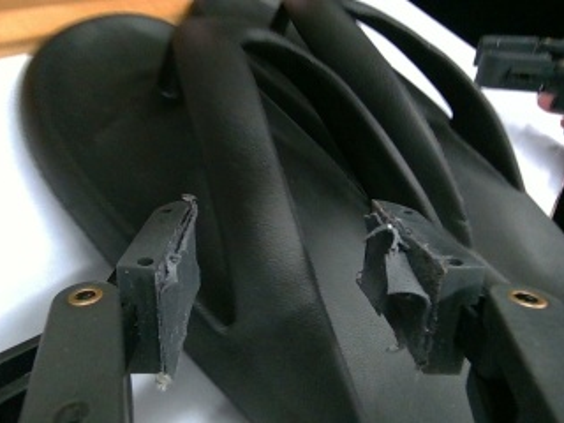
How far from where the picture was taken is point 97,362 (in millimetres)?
51

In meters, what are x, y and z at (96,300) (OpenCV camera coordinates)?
(-0.032, 0.016, 0.064)

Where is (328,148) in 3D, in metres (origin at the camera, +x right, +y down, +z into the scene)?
(0.023, -0.032, 0.196)

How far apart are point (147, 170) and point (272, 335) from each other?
9.1cm

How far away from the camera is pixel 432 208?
18.0cm

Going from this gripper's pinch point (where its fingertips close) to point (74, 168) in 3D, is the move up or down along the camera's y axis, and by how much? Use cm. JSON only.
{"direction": "up", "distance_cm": 2.4}

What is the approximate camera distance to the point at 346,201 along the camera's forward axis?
184mm

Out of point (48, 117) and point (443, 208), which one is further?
point (443, 208)

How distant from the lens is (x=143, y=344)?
0.071m

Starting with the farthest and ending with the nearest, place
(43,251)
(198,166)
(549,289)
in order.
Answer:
(549,289) → (198,166) → (43,251)

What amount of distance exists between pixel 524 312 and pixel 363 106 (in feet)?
0.425

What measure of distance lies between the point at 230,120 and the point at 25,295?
0.297 ft

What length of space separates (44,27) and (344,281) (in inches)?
7.52

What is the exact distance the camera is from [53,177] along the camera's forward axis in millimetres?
139

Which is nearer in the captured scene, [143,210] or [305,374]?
[305,374]

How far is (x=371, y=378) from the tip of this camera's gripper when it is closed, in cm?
5.7

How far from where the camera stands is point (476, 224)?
8.36 inches

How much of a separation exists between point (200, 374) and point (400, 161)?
123 millimetres

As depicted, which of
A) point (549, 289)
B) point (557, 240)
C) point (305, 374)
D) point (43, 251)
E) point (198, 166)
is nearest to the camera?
point (305, 374)

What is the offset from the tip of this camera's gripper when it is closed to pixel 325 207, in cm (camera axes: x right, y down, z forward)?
(1.9, -1.0, 6.5)

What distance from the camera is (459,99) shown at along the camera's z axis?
9.41 inches

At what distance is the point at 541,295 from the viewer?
72 millimetres

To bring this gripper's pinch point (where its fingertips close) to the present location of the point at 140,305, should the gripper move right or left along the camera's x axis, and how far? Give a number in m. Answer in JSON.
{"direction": "left", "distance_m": 0.026}

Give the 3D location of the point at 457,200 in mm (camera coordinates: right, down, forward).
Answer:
(81, -5, 185)

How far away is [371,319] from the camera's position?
0.147 metres

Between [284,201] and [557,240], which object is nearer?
[284,201]

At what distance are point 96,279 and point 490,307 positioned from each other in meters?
0.123
